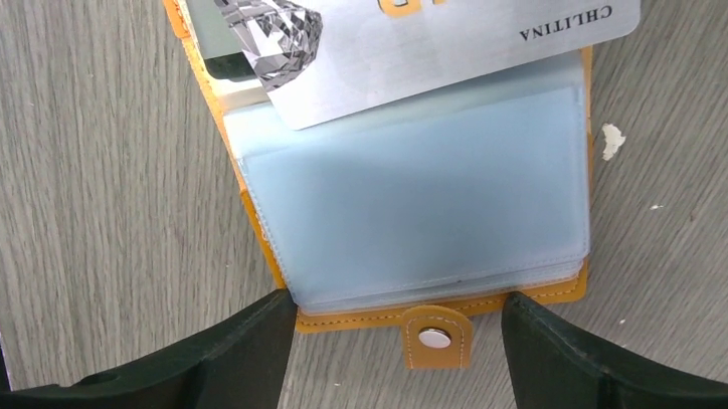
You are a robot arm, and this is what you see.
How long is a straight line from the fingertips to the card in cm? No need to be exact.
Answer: 8
